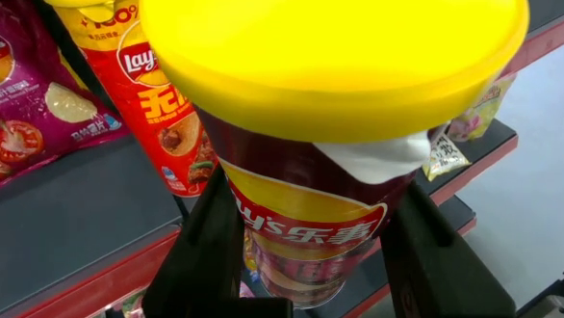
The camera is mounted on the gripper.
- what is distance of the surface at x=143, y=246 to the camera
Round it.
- Roughly 29 centimeters.
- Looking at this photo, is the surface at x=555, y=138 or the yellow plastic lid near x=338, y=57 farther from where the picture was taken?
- The surface at x=555, y=138.
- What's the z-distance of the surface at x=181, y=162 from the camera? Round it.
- Roughly 28 centimeters.
